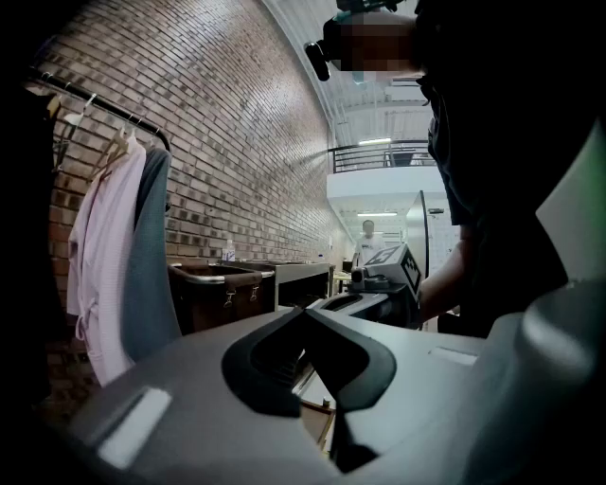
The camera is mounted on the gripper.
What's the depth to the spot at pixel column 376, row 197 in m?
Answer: It's 2.90 metres away.
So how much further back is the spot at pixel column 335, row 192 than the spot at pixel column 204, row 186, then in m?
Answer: That's about 2.39 metres.
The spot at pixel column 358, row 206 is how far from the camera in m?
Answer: Roughly 3.63 metres.
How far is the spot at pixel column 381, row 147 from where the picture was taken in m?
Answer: Close to 2.99 metres.
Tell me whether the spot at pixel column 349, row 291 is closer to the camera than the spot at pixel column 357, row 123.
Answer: Yes
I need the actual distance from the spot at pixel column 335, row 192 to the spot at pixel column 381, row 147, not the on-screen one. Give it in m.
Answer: Approximately 1.81 metres.
